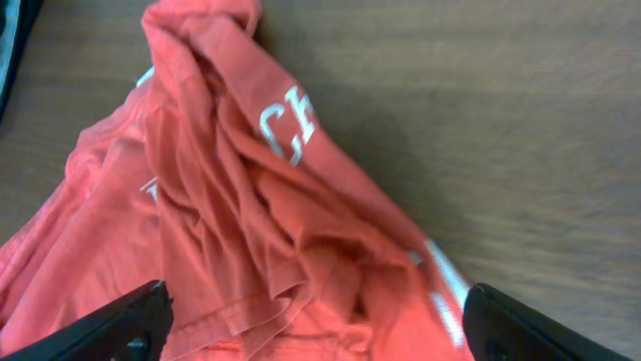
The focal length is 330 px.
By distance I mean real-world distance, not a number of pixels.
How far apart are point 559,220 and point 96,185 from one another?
0.293 m

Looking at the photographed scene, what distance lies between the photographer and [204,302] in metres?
0.192

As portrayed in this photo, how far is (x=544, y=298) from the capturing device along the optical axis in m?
0.148

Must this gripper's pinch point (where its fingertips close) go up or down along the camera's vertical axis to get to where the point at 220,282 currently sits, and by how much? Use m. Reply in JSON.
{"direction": "down", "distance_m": 0.022}

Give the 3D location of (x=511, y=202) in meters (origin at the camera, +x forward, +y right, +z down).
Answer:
(0.164, 0.098, 0.012)

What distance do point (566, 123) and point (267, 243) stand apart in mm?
166

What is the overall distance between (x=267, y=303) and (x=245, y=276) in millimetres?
19

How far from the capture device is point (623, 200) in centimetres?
14.9

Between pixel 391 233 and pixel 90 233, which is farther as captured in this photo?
pixel 90 233

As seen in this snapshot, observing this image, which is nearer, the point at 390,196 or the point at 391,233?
the point at 391,233

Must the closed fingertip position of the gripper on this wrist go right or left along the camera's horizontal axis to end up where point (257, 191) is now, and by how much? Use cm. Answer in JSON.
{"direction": "left", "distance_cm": 3.3}

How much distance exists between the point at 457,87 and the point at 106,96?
0.987ft

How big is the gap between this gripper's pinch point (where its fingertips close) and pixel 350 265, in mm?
57

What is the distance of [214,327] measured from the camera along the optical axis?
187 mm

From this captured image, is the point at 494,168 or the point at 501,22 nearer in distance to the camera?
the point at 494,168

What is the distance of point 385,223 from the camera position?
0.524 feet

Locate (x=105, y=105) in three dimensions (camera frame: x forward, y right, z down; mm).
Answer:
(297, -195, -68)

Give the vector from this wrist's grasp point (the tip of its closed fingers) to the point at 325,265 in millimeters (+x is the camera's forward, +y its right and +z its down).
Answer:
(51, 4, 4)

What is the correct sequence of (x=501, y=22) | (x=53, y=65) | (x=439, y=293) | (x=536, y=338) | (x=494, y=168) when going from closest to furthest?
(x=536, y=338)
(x=439, y=293)
(x=494, y=168)
(x=501, y=22)
(x=53, y=65)

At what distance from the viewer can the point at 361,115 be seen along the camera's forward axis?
20.7 cm

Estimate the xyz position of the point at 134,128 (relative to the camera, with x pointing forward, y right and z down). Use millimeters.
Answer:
(249, -141, -39)

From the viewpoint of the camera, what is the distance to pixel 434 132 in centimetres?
18.8

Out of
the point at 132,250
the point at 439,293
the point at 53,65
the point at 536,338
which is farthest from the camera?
the point at 53,65

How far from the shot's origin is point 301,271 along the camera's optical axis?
155mm

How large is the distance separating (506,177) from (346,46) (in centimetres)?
13.4

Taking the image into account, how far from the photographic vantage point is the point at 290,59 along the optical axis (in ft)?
0.787

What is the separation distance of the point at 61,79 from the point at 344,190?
344 millimetres
